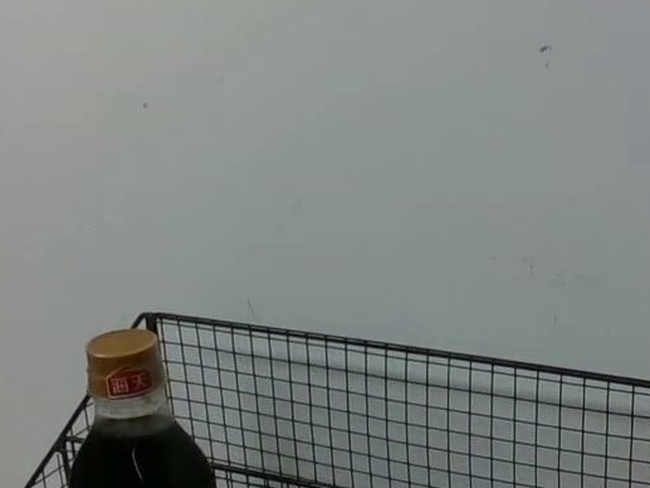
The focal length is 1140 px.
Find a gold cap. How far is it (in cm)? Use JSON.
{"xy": [121, 352], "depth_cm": 55.2}
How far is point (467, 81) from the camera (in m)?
0.619
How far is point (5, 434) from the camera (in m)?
0.908
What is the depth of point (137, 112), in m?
0.730
